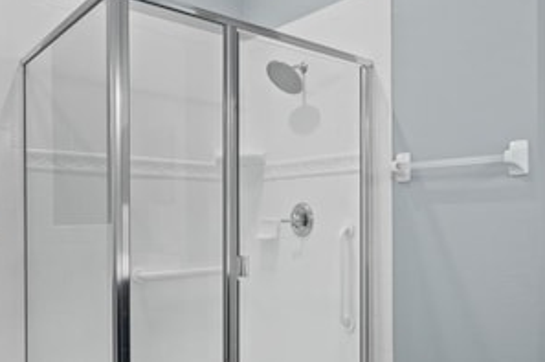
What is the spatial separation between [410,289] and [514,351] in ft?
1.70

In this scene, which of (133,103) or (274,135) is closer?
(133,103)

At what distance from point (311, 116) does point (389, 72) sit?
41cm

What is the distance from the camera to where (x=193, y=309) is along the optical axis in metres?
2.25

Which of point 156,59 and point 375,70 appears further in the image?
point 375,70

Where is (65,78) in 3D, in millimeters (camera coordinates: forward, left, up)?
(2186, 772, 379)

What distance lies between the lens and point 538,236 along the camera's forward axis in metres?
1.96

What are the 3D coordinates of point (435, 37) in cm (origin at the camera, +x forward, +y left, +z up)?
(234, -69, 60)

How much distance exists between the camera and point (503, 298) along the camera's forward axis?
203 centimetres

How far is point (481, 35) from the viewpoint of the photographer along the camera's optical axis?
2.17 metres

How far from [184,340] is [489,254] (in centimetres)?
128

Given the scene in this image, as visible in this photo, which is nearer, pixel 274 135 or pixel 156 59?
pixel 156 59

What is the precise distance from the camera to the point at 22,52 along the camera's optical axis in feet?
8.39

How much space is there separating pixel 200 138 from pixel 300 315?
0.98 m

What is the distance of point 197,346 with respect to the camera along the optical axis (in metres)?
2.28

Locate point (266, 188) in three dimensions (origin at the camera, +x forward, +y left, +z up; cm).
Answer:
(242, 2, -4)

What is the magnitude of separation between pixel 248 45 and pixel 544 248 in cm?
136

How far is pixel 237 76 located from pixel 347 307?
3.78 feet

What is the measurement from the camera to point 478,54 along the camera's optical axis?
2182 mm

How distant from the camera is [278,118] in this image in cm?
245

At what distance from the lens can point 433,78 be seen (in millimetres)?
2337
